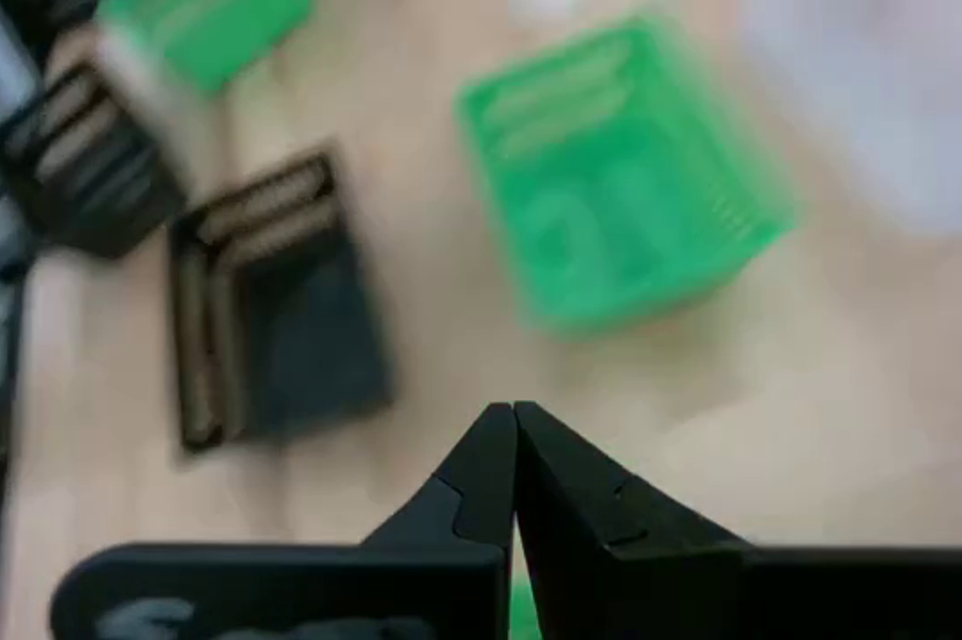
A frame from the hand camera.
**Question:** Lateral shift needed to align the end effector with the black basket at (111, 197)? Give it in m. No need to be exact. Positive means right.
**Answer:** -0.23

**Question:** What is the two-direction offset between the gripper axis and the green basket at (639, 195)? Give it in m. No need to be exact. Positive means right and up.
**Answer:** (0.09, 0.01)

**Question:** How far must I push the gripper forward so the fingertips line up with the green basket at (639, 195)? Give it in m. No need to be exact.
**Answer:** 0.22

